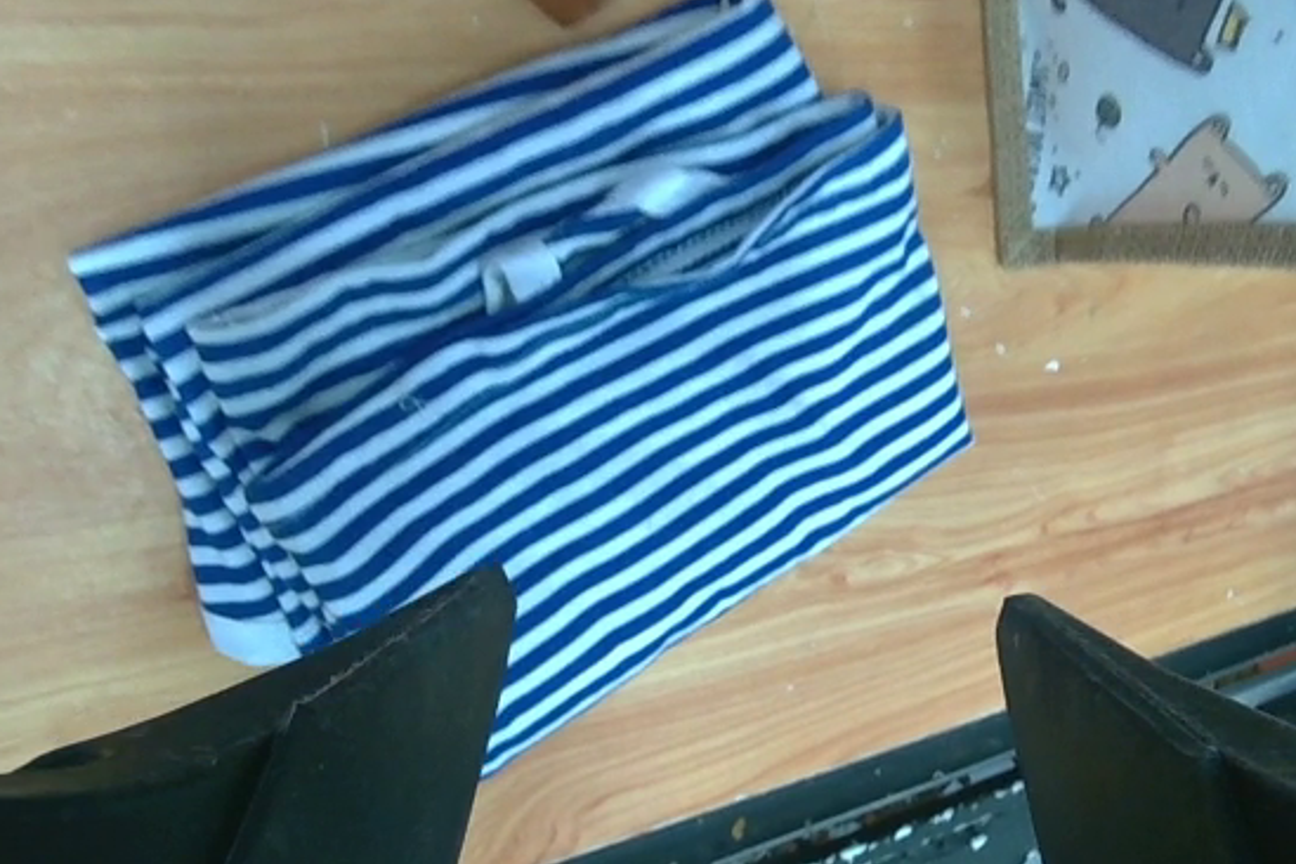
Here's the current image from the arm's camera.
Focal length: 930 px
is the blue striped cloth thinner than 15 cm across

nope

